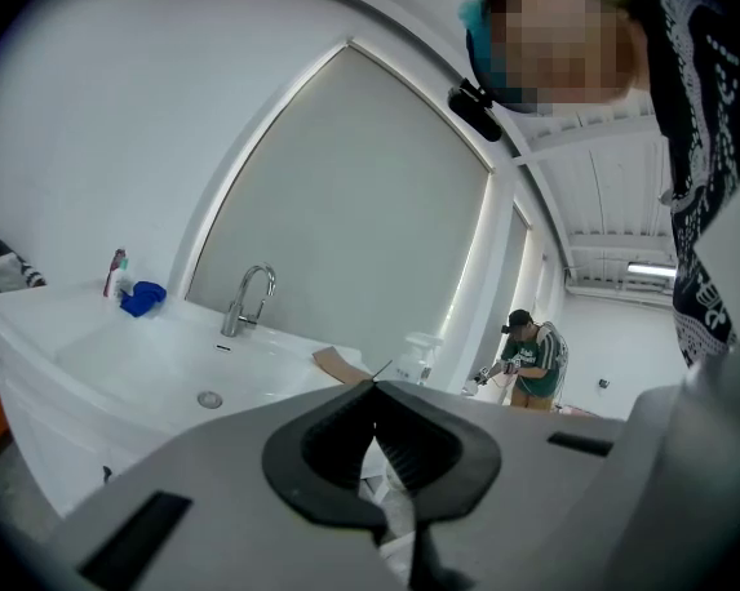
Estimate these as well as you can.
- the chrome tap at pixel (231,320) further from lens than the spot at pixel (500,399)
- no
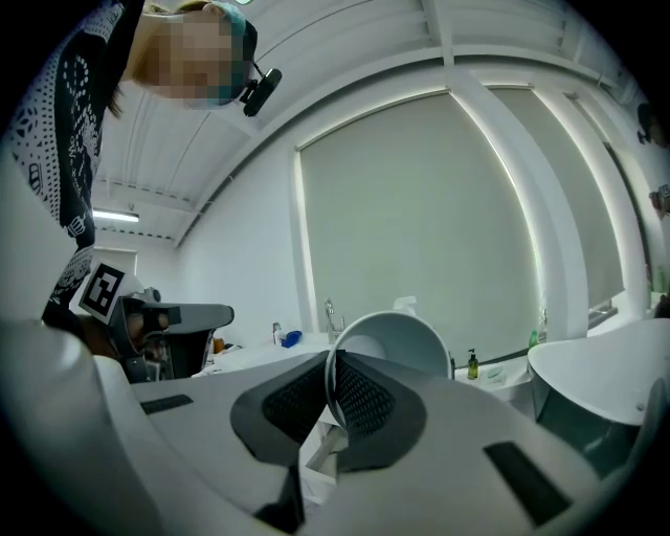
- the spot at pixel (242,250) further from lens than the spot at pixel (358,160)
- yes
